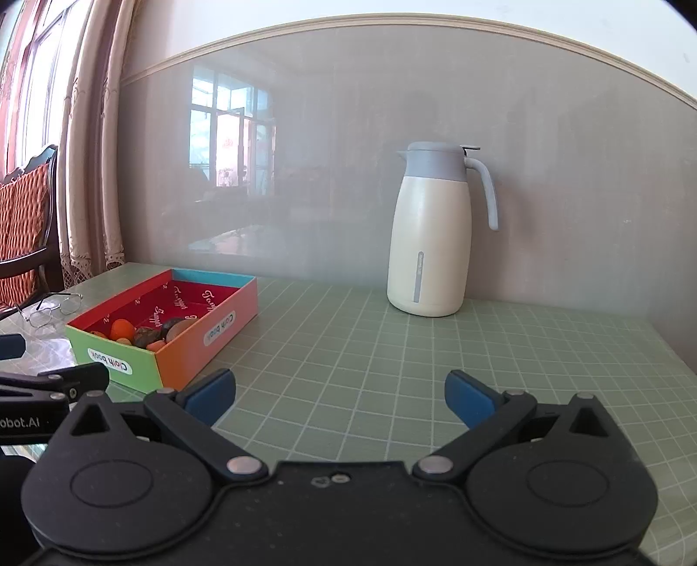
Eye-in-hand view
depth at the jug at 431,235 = 45.1 centimeters.
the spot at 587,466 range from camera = 4.7 centimeters.
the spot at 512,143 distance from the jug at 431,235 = 26.0 centimeters.
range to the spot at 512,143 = 48.1 centimeters.
